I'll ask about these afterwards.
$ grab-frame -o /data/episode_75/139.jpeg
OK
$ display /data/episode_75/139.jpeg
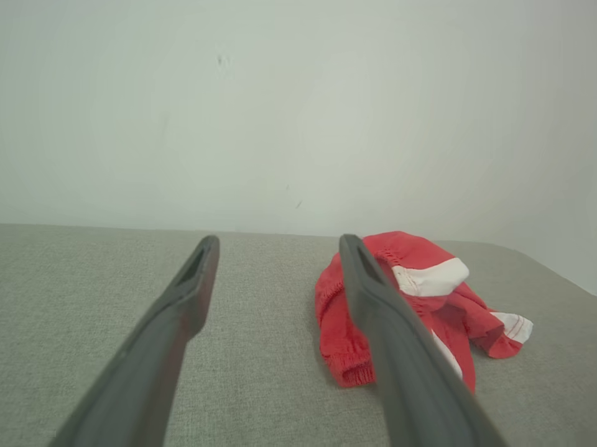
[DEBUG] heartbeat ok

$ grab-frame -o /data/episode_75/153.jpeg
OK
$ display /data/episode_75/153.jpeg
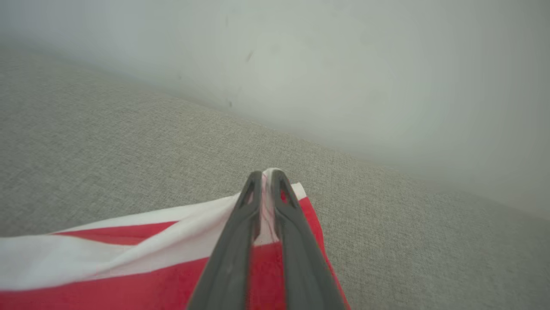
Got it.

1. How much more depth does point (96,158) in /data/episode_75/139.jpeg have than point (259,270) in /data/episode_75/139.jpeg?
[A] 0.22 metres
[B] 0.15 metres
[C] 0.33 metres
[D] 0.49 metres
B
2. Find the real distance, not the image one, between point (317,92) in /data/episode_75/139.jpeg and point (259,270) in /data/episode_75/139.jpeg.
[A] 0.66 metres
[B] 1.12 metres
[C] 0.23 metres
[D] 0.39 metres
D
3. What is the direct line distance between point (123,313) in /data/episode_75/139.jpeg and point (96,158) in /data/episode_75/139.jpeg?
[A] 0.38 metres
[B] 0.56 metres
A
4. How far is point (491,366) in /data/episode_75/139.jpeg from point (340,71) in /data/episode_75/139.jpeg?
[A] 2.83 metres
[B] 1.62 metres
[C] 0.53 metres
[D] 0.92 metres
C
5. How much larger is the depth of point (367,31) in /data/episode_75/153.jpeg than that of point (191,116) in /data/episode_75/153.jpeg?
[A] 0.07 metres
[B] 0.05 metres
B
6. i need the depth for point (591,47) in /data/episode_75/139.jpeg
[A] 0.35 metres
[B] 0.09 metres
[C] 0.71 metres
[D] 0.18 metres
C
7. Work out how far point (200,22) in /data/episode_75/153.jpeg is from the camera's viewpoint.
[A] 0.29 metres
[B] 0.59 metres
A
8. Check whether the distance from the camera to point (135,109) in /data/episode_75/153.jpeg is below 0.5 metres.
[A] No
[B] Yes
B
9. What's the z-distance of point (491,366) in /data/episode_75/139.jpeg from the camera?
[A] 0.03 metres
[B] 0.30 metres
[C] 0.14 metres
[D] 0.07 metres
B
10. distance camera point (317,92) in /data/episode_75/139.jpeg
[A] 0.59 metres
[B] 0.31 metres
A
